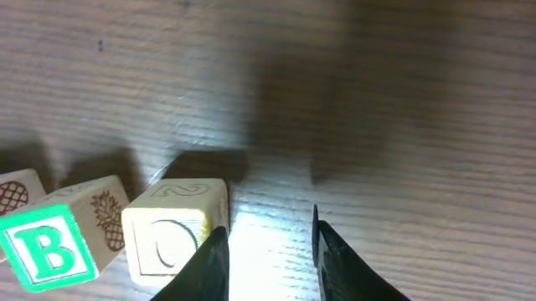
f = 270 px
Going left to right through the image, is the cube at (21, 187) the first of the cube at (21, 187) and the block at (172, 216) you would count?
yes
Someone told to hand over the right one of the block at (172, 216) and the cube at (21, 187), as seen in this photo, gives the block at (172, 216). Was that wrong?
no
